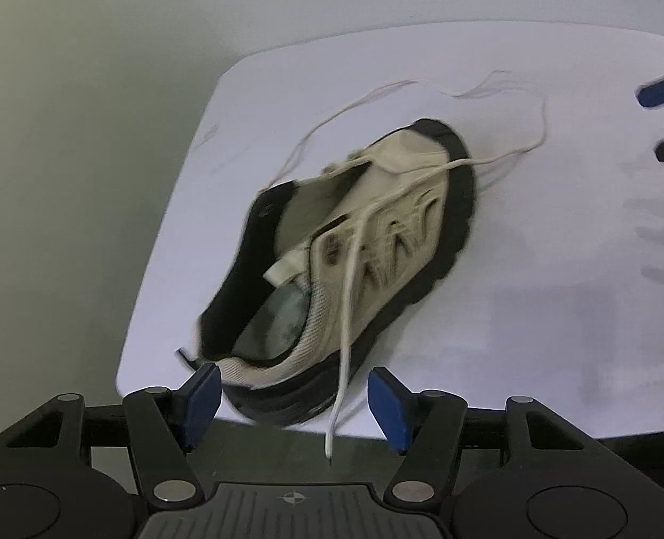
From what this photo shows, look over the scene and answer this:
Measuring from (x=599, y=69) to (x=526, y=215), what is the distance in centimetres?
23.4

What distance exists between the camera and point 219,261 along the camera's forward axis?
1.183 feet

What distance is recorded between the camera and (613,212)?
26.1 centimetres

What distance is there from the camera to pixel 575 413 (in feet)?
0.69

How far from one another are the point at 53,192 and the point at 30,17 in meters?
0.34

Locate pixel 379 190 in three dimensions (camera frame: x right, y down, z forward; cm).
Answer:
(3.3, -5.4, 27.3)

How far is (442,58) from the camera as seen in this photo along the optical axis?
0.40 meters

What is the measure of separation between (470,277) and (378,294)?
0.07 metres

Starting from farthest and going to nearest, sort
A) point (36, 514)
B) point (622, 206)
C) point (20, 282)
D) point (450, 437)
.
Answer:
point (20, 282) > point (622, 206) > point (450, 437) > point (36, 514)

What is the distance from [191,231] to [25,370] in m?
0.55

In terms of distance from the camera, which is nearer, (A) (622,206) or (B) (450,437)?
(B) (450,437)

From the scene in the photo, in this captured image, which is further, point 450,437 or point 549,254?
point 549,254

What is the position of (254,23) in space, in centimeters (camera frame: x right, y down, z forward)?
(-11.0, -37.4, 51.7)

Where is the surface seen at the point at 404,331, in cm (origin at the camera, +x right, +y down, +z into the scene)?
(5.1, 4.3, 27.2)

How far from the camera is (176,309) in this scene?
34.8cm

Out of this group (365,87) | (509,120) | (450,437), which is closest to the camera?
(450,437)

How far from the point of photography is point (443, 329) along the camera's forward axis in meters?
0.26

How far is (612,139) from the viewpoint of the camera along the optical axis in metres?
0.29

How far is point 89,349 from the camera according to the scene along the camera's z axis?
0.75 meters

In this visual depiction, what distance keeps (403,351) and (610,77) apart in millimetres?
372

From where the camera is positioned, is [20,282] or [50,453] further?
[20,282]

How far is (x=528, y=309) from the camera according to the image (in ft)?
0.82

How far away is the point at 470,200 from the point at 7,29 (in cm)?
71.6
